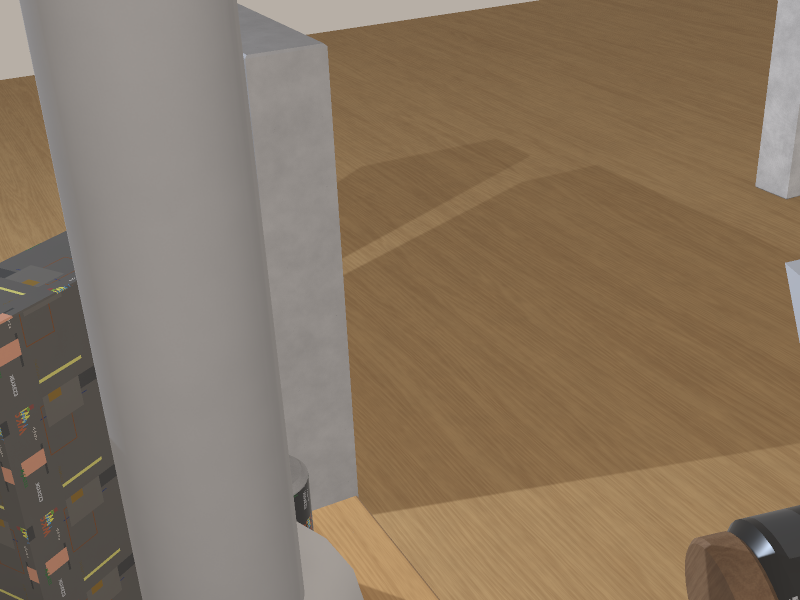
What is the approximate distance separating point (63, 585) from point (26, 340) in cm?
14.9

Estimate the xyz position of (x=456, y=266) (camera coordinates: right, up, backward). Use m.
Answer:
(0.148, 0.088, -2.736)

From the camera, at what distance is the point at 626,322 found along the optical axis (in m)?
2.43

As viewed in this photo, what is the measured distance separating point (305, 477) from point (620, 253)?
221.2cm

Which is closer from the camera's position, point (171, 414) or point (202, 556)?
point (171, 414)

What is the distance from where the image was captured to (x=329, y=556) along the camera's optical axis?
0.57 metres

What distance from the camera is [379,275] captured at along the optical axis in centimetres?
270.5

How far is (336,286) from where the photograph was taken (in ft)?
5.42

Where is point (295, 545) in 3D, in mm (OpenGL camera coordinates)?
(-52, -123, -521)

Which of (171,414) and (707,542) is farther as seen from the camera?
(171,414)

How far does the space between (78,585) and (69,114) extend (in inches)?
12.14

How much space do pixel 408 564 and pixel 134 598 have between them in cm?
22.8

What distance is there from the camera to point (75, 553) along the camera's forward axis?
578 millimetres

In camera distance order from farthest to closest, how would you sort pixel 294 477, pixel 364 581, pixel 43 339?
1. pixel 364 581
2. pixel 294 477
3. pixel 43 339

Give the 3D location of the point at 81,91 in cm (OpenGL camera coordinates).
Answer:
(-11.6, 7.6, -38.1)

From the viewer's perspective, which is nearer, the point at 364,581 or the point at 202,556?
the point at 202,556

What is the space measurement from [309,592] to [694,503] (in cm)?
141.1

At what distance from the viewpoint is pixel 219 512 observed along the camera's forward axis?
46.6 centimetres

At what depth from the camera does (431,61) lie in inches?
184.67

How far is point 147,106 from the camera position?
0.38 m

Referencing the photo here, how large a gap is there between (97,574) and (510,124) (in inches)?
132.45

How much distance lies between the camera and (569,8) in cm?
560.8

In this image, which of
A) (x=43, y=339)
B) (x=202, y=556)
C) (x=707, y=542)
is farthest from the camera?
(x=43, y=339)
